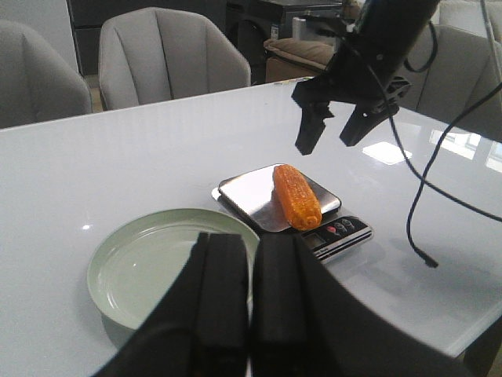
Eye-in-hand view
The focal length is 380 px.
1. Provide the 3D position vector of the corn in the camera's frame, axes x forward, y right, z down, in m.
[0.463, 0.059, 0.040]
